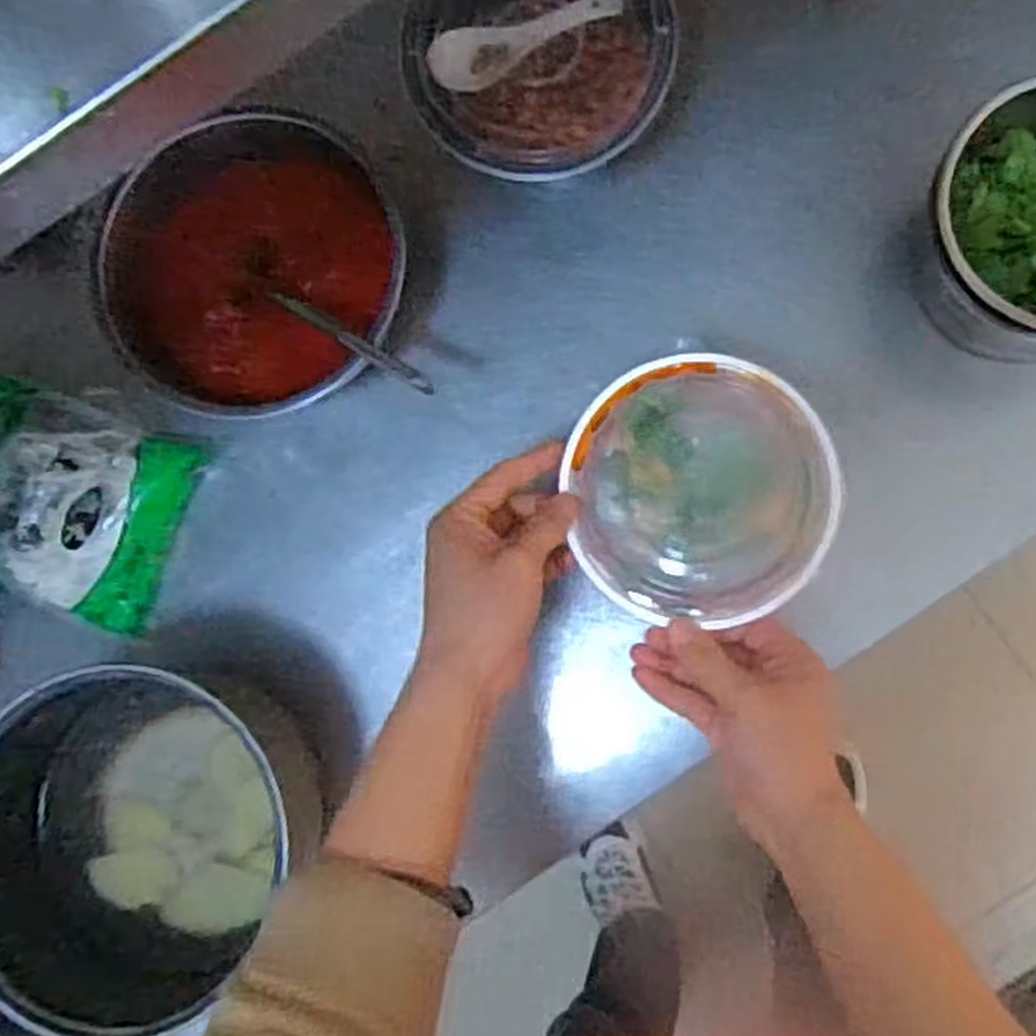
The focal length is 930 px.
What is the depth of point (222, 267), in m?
0.595
